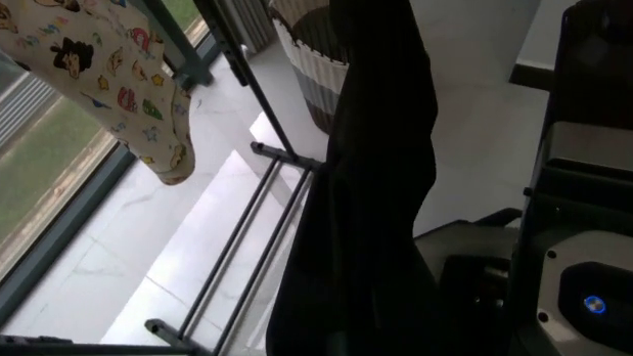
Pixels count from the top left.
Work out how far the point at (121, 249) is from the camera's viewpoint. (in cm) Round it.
124 cm
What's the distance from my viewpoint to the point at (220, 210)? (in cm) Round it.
123 cm
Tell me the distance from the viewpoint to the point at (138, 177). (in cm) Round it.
140 cm
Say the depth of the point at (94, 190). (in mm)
1345 mm
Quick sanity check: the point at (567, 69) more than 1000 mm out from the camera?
No
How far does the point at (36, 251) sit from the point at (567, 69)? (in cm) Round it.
168 cm
